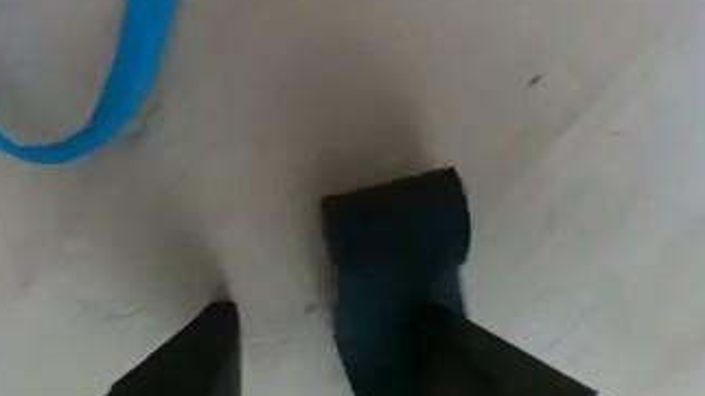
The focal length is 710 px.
Query: Find the depth of the point at [576, 353]. Use a full sentence.
Result: In camera coordinates, the point at [576, 353] has a depth of 12.3 cm.
Query: Depth reading at the point at [568, 77]? Use a full sentence.
Result: The photo places the point at [568, 77] at a depth of 10.3 cm.
Query: The point at [31, 75] and the point at [581, 193]: which of them is farther from the lens? Use a full sentence.
Result: Seen from the camera, of the point at [31, 75] and the point at [581, 193] the further one is the point at [581, 193].
Query: Depth estimate for the point at [108, 36], please. Use a full sentence.
Result: The distance from the camera to the point at [108, 36] is 8.4 cm.
Query: I want to know how far the point at [587, 25] is from the camera. Use a full sentence.
Result: The distance between the lens and the point at [587, 25] is 10.1 cm.
Query: What distance separates the point at [587, 25] from the point at [581, 193]? Use a full sentence.
Result: In the real scene, the point at [587, 25] and the point at [581, 193] are separated by 2.5 cm, point to point.
